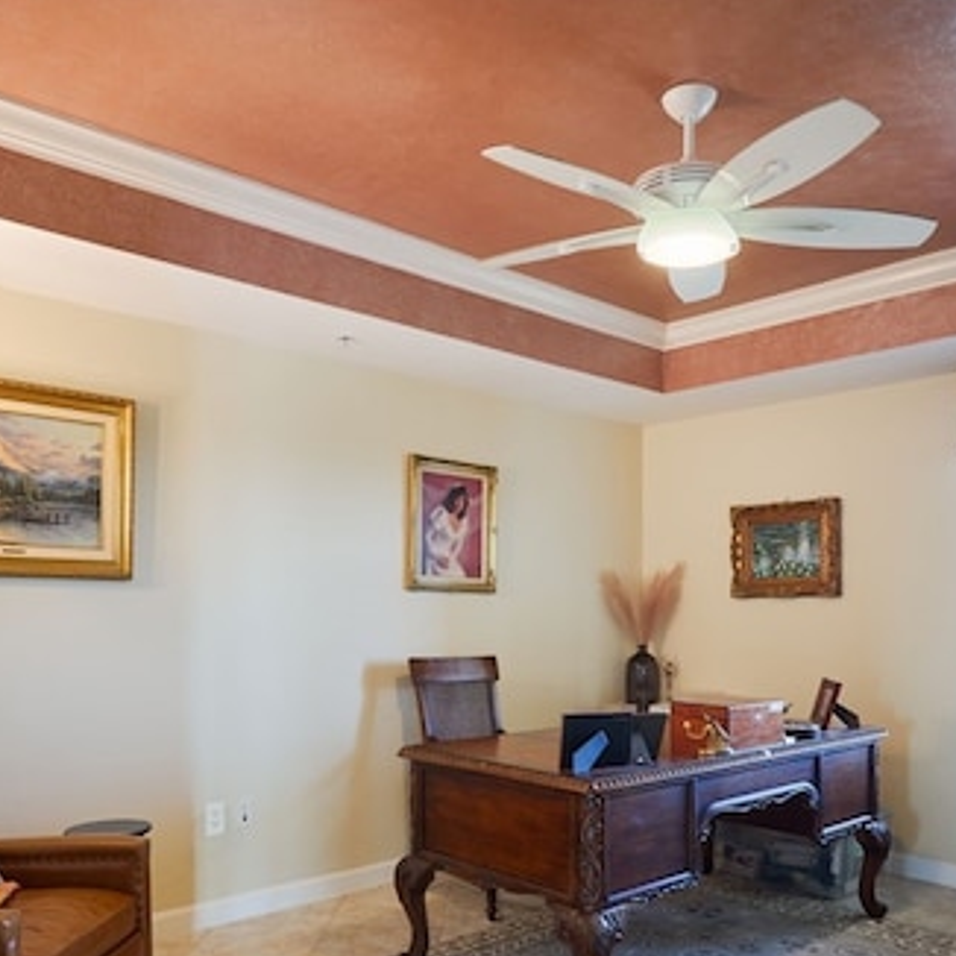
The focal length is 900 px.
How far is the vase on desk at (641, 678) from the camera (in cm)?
465.6
